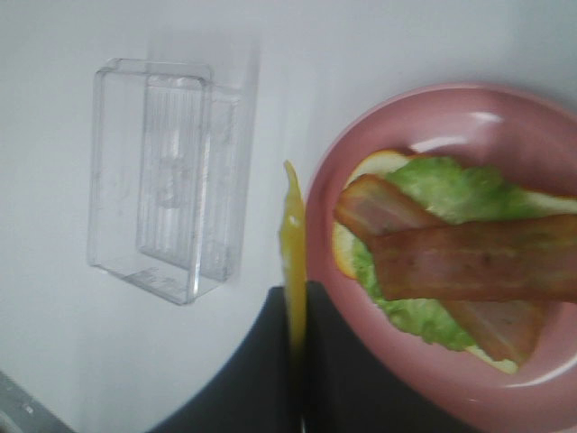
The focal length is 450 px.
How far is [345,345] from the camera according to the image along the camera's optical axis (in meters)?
0.086

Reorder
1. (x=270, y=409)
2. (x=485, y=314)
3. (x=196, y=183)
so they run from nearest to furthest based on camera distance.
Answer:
(x=270, y=409), (x=485, y=314), (x=196, y=183)

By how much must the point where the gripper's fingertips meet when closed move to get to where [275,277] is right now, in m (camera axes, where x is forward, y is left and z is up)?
(0.245, 0.011, -0.031)

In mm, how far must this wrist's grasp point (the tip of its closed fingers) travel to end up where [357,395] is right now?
52

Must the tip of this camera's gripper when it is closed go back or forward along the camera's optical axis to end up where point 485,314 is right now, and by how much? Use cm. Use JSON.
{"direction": "forward", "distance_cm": 13.0}

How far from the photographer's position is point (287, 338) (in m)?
0.093

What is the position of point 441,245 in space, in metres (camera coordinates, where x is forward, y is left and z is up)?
(0.261, -0.088, -0.026)

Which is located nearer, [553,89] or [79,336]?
[553,89]

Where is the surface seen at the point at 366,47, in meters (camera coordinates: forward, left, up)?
(0.315, -0.054, 0.106)

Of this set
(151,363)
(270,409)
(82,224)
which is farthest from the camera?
(82,224)

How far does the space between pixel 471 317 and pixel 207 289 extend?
0.754 feet

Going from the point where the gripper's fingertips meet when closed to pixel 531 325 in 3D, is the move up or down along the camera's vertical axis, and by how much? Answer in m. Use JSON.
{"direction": "down", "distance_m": 0.034}

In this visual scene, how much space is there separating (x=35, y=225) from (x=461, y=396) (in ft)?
1.722

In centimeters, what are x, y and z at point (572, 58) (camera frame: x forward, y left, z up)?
(25.4, -15.9, 7.9)

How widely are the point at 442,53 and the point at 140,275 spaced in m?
0.311

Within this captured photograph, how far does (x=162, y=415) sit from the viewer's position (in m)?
0.465

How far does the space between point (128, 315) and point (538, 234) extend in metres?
0.404

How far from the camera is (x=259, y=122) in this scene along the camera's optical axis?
1.187 feet

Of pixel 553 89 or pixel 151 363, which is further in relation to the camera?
pixel 151 363

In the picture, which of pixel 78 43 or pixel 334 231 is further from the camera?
pixel 78 43

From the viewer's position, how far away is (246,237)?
37.6cm

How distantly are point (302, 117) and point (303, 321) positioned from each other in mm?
259

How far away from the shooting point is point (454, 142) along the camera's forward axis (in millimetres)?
280

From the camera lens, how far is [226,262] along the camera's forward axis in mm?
390

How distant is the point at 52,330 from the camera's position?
0.575 meters

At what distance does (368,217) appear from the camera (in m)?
0.285

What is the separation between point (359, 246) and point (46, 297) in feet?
1.511
